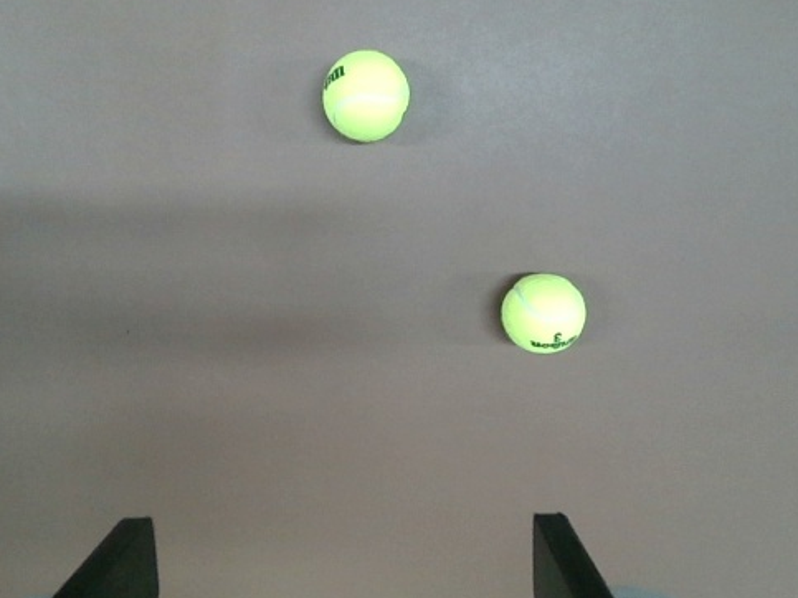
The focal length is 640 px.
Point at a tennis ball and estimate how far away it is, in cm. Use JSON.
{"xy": [367, 88], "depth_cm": 47.1}
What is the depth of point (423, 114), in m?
0.534
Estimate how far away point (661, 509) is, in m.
0.630
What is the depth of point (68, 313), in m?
0.567
